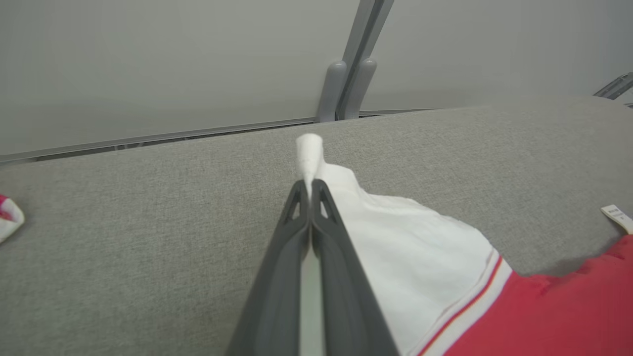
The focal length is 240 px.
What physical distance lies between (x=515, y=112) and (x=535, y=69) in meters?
0.477

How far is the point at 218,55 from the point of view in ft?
1.280

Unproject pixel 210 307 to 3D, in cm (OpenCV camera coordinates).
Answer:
(-6.3, 8.1, 14.4)

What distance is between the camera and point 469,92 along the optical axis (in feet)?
2.090

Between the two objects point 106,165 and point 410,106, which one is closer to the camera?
point 106,165

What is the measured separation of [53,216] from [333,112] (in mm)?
490

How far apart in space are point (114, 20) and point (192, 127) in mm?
224

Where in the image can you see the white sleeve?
(410, 238)

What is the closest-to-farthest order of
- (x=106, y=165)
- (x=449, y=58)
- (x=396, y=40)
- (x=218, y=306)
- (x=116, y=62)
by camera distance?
(x=218, y=306) < (x=106, y=165) < (x=116, y=62) < (x=396, y=40) < (x=449, y=58)

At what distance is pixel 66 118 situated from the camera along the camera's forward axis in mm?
414

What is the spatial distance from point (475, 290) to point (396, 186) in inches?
3.57

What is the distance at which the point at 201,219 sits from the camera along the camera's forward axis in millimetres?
174

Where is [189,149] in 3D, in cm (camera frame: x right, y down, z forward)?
(-11.0, -2.1, 21.1)

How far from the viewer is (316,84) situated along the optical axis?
491 mm

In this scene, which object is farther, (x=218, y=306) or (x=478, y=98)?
(x=478, y=98)

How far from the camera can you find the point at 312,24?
0.383 meters

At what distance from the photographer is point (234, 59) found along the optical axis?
1.320 feet

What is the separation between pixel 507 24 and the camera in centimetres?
46.9
